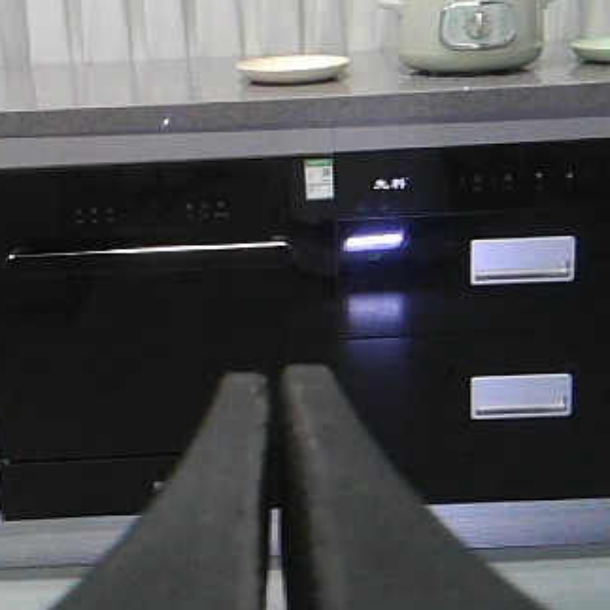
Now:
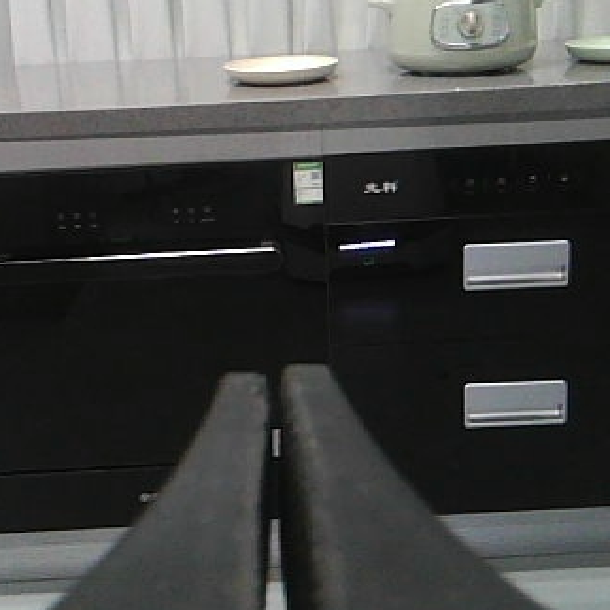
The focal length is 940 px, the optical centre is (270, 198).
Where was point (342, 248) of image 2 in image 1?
[351, 243]
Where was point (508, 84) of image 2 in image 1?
[515, 83]
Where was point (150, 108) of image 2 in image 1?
[165, 106]
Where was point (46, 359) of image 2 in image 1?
[62, 351]
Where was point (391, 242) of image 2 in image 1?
[399, 238]
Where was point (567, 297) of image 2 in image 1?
[572, 292]
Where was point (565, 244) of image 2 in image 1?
[570, 240]
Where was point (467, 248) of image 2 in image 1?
[474, 244]
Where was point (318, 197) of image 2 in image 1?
[328, 193]
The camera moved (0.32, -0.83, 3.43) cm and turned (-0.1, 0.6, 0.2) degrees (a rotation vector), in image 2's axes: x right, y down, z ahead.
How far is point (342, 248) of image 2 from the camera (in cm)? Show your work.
Match in image 1: (351, 243)
Lens distortion: small
With the camera's turn undone = (351, 243) rotated by (0.1, -0.6, -0.2) degrees = (341, 241)
Parallax in y = 241 - 248 = -7 px, too small to triangulate
Depth ≈ 142.2 cm
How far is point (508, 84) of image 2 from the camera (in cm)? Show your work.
Match in image 1: (515, 83)
Lens distortion: small
With the camera's turn undone = (515, 83) rotated by (0.1, -0.6, -0.2) degrees = (504, 81)
Parallax in x = 504 - 508 = -4 px, too small to triangulate
Depth ≈ 145.9 cm
